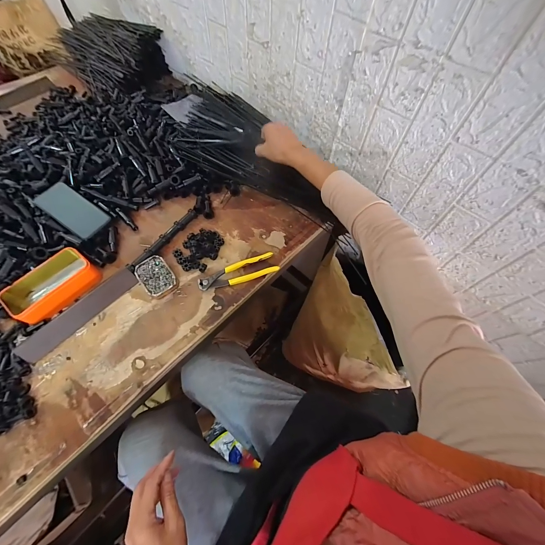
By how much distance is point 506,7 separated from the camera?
315 mm

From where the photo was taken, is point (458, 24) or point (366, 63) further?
point (366, 63)

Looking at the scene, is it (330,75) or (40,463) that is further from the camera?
(330,75)

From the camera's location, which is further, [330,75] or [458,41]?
[330,75]

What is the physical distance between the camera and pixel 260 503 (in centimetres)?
42.1

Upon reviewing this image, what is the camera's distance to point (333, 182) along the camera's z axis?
0.411m

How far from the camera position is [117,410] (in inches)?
16.07

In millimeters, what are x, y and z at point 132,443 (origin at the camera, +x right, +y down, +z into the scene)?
(-255, 313, 457)

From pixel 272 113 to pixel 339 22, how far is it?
26.8cm

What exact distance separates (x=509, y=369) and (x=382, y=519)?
6.40 inches

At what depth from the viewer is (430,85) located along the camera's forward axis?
0.416 metres

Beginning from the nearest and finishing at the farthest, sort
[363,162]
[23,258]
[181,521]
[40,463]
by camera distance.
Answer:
[181,521], [40,463], [23,258], [363,162]

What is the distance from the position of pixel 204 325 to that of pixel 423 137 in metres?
0.546

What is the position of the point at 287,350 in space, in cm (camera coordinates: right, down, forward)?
(6.6, 34.9, 111.5)

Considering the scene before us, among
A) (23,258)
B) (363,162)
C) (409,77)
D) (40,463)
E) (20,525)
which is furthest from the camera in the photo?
(20,525)

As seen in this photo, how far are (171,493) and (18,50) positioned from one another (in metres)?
2.013

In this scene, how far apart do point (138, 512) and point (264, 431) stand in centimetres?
22.6

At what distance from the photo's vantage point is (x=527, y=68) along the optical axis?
1.089 ft

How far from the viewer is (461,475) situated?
17.8 cm

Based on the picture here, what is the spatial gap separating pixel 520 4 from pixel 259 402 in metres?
0.693

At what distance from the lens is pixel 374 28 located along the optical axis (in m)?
0.418

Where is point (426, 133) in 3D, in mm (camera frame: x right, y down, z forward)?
(285, -257, 464)

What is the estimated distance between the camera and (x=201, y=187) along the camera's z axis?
2.032 feet
